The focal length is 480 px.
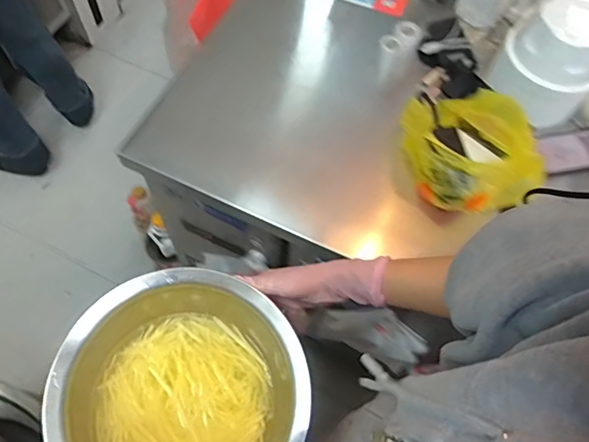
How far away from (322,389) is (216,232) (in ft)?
2.181

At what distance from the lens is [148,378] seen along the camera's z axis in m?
0.571

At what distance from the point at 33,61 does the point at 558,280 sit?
1613 mm

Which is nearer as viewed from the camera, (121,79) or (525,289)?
(525,289)

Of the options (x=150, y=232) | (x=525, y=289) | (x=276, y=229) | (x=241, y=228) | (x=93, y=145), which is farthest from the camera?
(x=93, y=145)

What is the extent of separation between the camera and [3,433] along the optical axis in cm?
80.7

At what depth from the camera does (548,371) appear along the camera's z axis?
241 mm

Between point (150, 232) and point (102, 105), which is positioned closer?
point (150, 232)

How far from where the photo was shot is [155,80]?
193.5 cm

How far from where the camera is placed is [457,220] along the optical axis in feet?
2.601

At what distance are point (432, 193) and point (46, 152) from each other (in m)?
1.372

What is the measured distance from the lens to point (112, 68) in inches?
72.86

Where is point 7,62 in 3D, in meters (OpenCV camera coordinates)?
(-0.891, -0.492, 1.468)

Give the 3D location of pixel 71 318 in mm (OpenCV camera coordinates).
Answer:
(-680, 296, 1452)

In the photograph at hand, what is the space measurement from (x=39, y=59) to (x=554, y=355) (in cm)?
164.7

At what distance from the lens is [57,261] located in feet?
4.930

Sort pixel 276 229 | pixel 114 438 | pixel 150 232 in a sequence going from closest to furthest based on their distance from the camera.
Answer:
pixel 114 438
pixel 276 229
pixel 150 232

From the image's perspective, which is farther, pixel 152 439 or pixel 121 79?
pixel 121 79

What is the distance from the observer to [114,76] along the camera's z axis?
1844mm

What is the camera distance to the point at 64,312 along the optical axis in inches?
57.81

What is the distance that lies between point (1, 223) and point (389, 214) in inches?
53.89

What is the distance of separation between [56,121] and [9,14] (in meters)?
0.398

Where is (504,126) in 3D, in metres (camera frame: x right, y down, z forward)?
(0.324, -0.146, 0.753)
